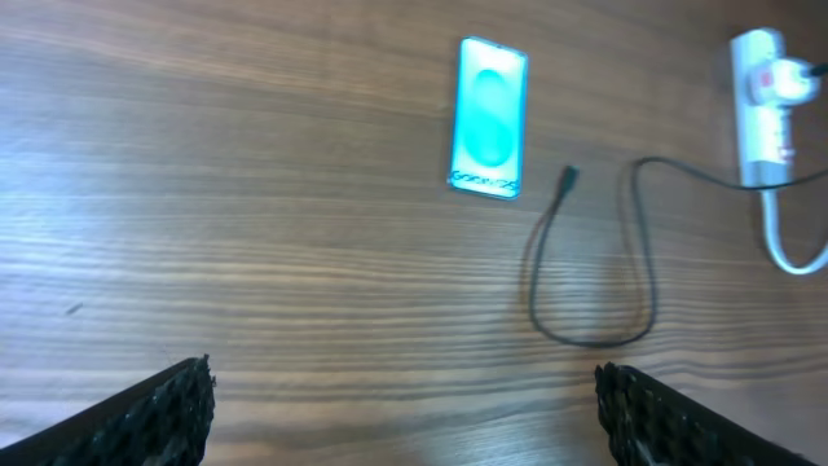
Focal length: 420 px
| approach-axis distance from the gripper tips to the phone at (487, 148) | 305 mm |
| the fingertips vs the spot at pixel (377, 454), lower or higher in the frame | Higher |
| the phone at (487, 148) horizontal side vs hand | Right |
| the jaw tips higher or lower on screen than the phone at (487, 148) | Lower |
